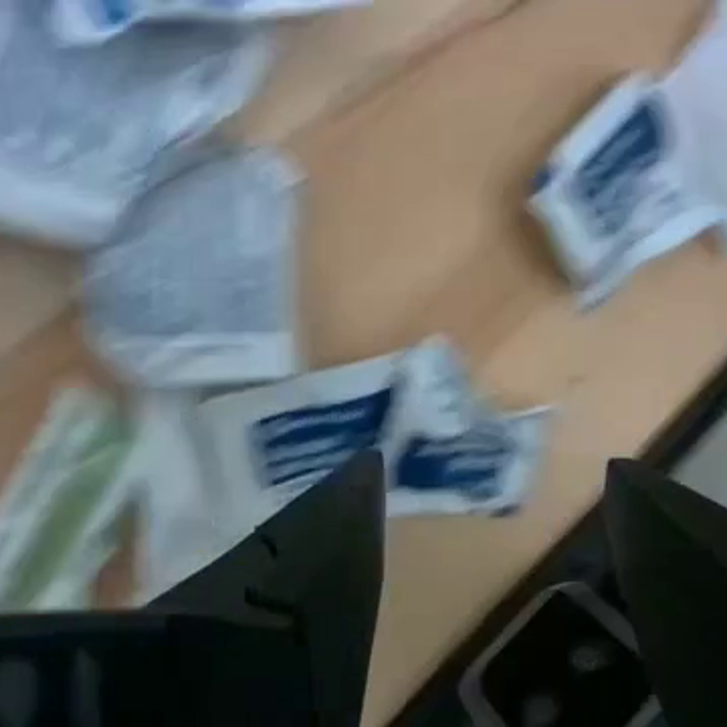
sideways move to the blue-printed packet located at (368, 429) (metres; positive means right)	-0.027
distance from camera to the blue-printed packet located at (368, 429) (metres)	0.146
